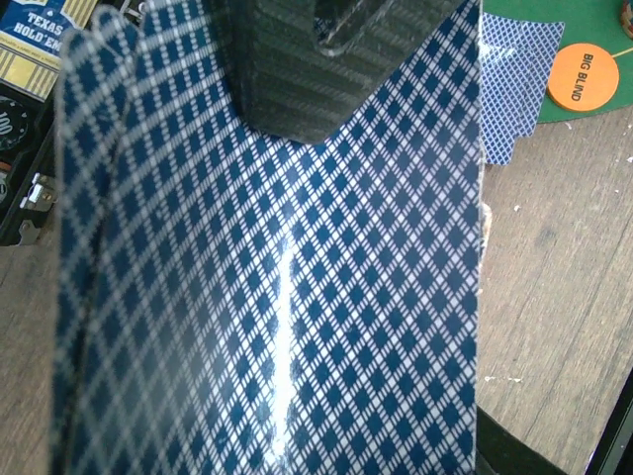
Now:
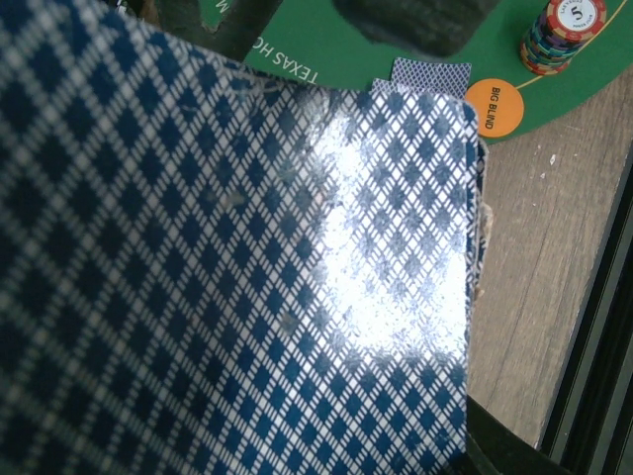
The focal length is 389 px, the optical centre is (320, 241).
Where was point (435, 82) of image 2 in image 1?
[518, 43]
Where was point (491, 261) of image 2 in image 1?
[561, 250]
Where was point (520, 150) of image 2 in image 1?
[607, 129]
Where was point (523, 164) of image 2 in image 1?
[609, 145]
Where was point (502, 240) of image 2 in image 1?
[576, 228]
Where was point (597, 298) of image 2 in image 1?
out of view
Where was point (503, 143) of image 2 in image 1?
[589, 119]
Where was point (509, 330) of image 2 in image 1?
[574, 327]
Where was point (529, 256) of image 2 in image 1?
[605, 248]
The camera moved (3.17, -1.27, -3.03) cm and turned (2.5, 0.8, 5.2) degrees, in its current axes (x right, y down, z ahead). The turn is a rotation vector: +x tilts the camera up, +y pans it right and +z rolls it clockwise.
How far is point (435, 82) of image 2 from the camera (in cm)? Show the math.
Same point in image 1: (518, 43)
Lens distortion: small
Corrected for the turn = (518, 43) rotated by (-2.5, -0.8, -5.2) degrees = (490, 49)
Parallax in x = 490 - 435 = 55 px
Pixels from centre = 490 - 320 = 170 px
Depth = (focal length * move right - pixels from centre * move ahead) / parallax = (389 * 3.17 - 170 * (-3.03)) / 55 = (1233.13 - (-515.1)) / 55 = 1748.23 / 55 = 31.8 cm
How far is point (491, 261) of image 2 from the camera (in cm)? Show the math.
Same point in image 1: (561, 250)
Lens distortion: small
Corrected for the turn = (561, 250) rotated by (-2.5, -0.8, -5.2) degrees = (554, 245)
Parallax in x = 554 - 491 = 63 px
Pixels from centre = 554 - 320 = 234 px
Depth = (focal length * move right - pixels from centre * move ahead) / parallax = (389 * 3.17 - 234 * (-3.03)) / 63 = (1233.13 - (-709.02)) / 63 = 1942.15 / 63 = 30.8 cm
